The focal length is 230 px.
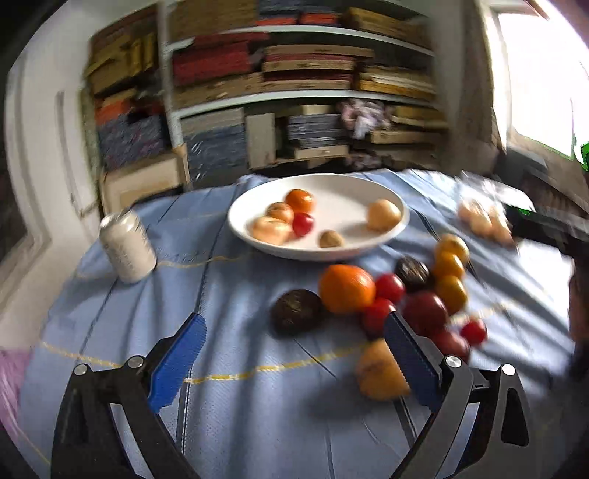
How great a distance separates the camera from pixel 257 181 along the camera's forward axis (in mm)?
534

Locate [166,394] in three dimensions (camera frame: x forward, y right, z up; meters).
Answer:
(0.061, -0.048, -0.054)

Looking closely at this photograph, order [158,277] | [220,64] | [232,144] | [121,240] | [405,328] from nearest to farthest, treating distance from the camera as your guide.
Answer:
[405,328] → [121,240] → [158,277] → [220,64] → [232,144]

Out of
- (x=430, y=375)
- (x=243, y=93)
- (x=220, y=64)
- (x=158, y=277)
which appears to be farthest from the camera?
(x=243, y=93)

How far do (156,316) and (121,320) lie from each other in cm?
5.6

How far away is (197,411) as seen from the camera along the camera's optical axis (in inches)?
5.00

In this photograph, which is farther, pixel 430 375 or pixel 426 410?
pixel 426 410

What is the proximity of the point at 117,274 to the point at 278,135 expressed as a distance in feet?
4.45

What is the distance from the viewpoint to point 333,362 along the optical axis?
16.1cm

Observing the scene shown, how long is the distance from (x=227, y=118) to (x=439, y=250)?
4.426 feet

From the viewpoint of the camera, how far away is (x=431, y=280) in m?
0.20

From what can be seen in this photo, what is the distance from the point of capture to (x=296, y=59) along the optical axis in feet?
3.23

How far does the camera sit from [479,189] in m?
0.29

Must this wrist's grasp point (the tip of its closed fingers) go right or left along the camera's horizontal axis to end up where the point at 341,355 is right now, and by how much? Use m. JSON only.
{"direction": "right", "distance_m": 0.037}

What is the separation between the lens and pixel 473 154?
111.5cm

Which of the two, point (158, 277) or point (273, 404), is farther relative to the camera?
point (158, 277)

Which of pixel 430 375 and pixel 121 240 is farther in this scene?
pixel 121 240

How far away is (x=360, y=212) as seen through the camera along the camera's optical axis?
347 millimetres

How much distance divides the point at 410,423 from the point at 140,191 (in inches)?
60.01

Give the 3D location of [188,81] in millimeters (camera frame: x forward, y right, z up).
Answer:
(883, -588, 928)

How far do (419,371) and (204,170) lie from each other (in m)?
1.47

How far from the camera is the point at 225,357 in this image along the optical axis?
169mm

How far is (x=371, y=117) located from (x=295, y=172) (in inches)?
24.77

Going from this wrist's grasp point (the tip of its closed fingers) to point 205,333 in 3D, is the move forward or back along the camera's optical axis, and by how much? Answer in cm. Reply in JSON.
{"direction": "back", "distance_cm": 2.2}

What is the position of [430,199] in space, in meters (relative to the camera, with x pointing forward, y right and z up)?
(0.392, 0.273, 0.104)

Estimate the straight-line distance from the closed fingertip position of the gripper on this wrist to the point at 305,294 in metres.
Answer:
0.07

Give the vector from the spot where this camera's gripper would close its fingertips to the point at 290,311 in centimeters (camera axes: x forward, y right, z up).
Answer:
(5.3, -0.4, -1.6)
